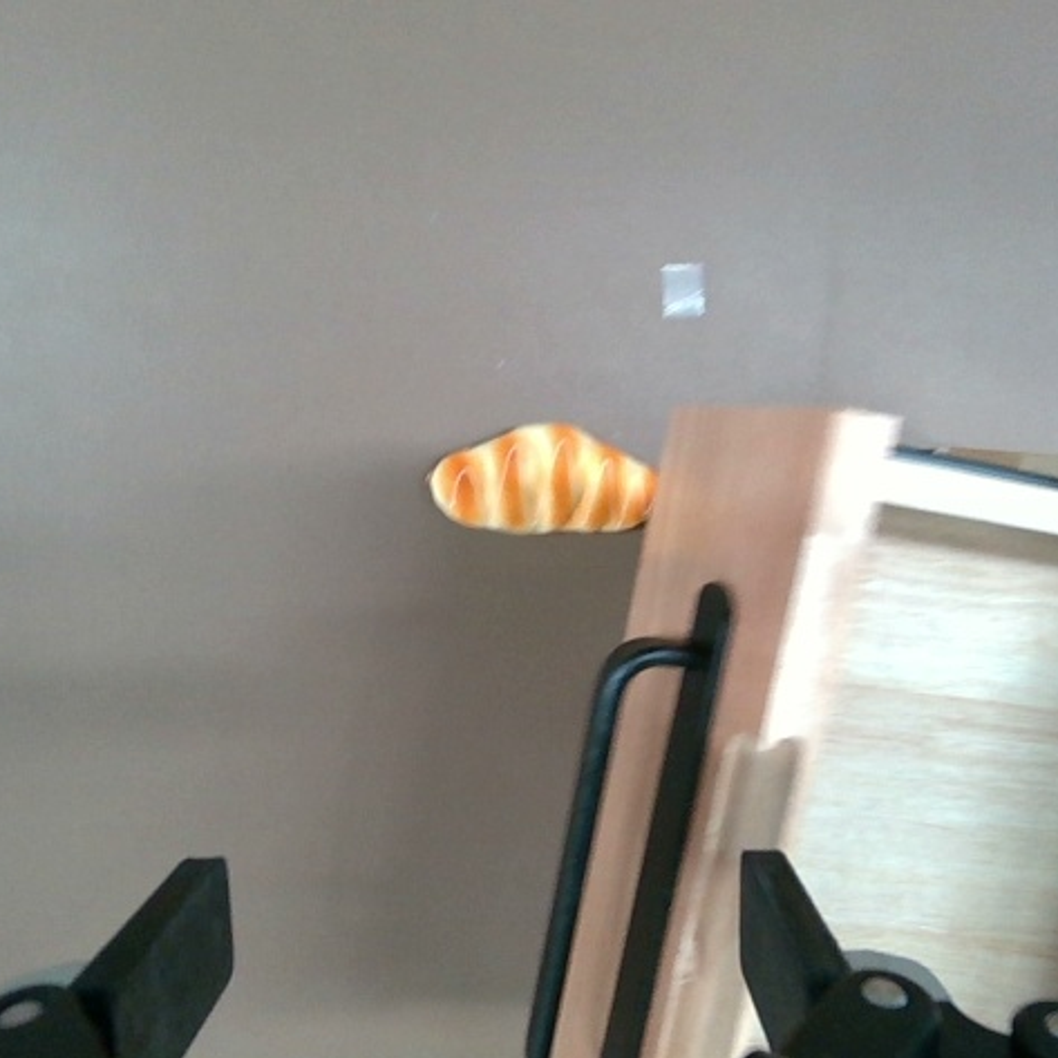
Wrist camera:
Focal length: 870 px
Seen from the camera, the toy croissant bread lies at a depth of 0.486 metres.
